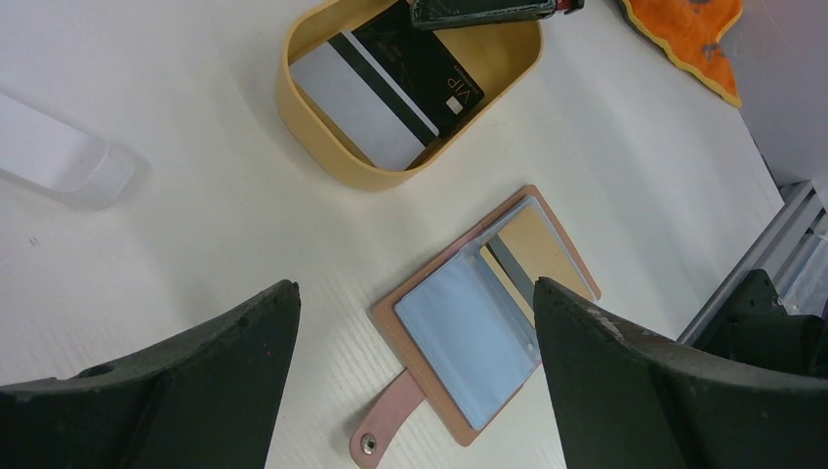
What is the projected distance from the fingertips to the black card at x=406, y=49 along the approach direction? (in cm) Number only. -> 19.0
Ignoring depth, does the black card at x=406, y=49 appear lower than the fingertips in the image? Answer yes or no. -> no
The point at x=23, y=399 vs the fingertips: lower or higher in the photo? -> lower
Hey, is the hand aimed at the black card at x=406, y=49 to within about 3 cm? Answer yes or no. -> yes
